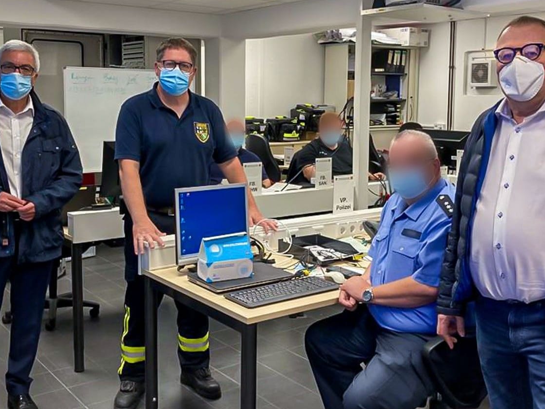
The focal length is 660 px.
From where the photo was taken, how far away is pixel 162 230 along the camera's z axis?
2.92m

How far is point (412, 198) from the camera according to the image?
2343 millimetres

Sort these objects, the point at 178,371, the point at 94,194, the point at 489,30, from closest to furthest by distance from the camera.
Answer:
the point at 178,371
the point at 94,194
the point at 489,30

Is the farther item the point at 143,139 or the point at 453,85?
the point at 453,85

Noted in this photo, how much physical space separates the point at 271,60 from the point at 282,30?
250 cm

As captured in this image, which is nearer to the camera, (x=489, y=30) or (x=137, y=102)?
(x=137, y=102)

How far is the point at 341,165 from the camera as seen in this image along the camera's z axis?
17.1 feet

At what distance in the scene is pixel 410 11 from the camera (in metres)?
4.55

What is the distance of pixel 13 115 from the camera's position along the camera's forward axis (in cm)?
281

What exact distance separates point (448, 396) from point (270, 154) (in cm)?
396

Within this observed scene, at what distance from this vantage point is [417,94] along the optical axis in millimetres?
8787

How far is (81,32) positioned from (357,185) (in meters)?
3.03

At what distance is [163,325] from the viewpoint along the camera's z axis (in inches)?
169

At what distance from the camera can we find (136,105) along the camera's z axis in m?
2.86

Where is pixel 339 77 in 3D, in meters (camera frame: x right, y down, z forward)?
(0.89, -1.67, 8.62)

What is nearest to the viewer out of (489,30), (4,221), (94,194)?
(4,221)

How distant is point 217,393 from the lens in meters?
3.16

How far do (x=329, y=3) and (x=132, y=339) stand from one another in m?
3.40

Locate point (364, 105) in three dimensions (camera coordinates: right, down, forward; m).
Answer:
(0.71, -0.76, 5.09)

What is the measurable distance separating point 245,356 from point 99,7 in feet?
14.2

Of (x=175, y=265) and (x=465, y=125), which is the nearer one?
(x=175, y=265)

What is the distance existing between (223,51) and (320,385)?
4.58 m

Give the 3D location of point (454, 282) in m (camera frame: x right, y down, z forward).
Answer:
(0.57, 0.24, 2.03)
